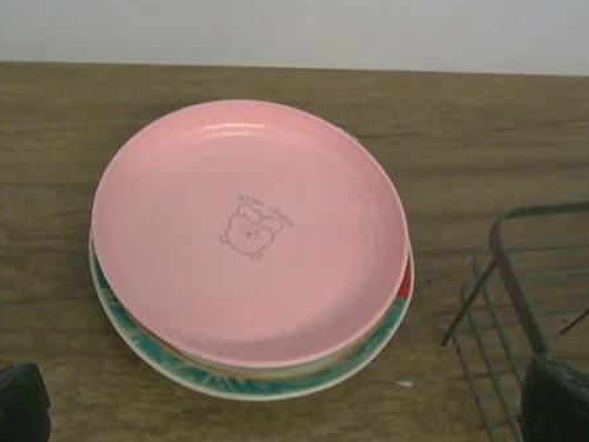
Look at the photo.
- camera-nearest of the teal-and-red patterned plate at (248, 376) and the pink plate at (248, 231): The teal-and-red patterned plate
- lens-to-surface at (76, 292) distance: 12.8 in
- the surface at (482, 398) depth from viewpoint: 13.2 in
- the surface at (258, 127) distance to camera: 14.9 in
- distance from camera to the surface at (538, 420): 3.6 in
- less depth (the surface at (362, 26) vs the surface at (459, 271)): The surface at (459, 271)
- the surface at (170, 3) camera range: 16.3 in
- range the teal-and-red patterned plate at (248, 376) to the pink plate at (248, 231): 3.9 in
